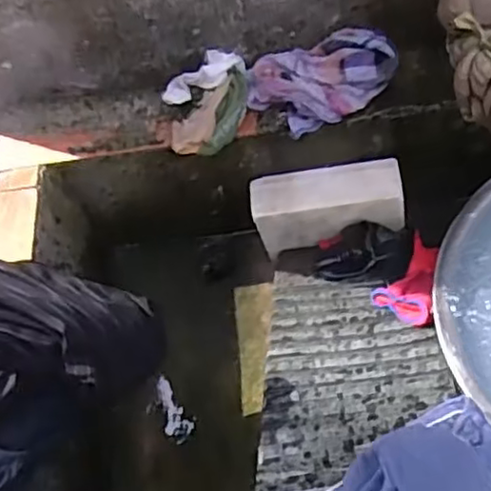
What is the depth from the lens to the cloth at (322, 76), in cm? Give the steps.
Edge pixels: (248, 108), (397, 56)
Physical size across the view ≈ 19.1 cm
Apparent size = sqrt((397 - 248)^2 + (108 - 56)^2) = 158 px
Focal length ≈ 670 px
Depth = focal length * physical size / apparent size = 670 * 19.1 / 158 = 81.0 cm
